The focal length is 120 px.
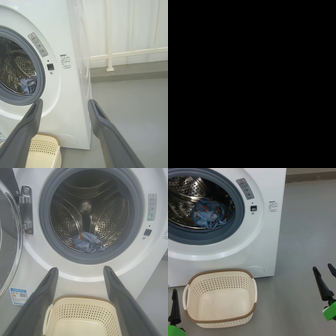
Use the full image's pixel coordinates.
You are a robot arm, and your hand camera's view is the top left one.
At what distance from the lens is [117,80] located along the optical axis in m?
1.12

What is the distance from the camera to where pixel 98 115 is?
8.3 cm

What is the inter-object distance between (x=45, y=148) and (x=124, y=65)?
103.8cm

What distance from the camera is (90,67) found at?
1199 mm

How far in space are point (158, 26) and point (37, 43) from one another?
104.1 cm

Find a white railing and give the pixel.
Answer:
(146, 51)

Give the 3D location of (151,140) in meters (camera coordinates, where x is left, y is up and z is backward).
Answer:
(-0.317, -0.268, -0.598)

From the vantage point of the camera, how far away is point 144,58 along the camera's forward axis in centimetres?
118.4

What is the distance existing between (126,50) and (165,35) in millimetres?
307

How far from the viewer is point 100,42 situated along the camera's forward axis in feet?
3.52

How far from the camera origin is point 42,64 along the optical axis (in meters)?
0.38

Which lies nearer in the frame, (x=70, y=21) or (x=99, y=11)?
(x=70, y=21)

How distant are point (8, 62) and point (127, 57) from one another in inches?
40.92

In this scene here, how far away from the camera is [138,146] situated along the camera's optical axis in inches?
22.48

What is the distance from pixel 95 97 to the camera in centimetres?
96.3

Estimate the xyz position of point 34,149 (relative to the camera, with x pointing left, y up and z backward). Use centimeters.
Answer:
(25.1, -34.0, -54.0)

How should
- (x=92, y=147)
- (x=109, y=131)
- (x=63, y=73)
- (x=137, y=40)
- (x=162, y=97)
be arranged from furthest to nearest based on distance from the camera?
(x=137, y=40)
(x=162, y=97)
(x=92, y=147)
(x=63, y=73)
(x=109, y=131)

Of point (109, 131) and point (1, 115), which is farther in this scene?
point (1, 115)
